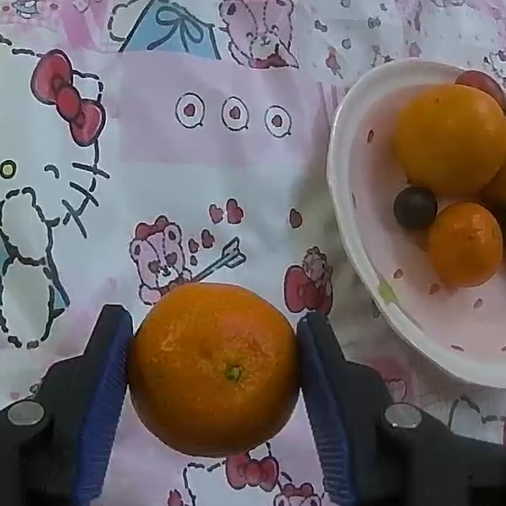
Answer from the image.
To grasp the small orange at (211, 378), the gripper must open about 4 centimeters.
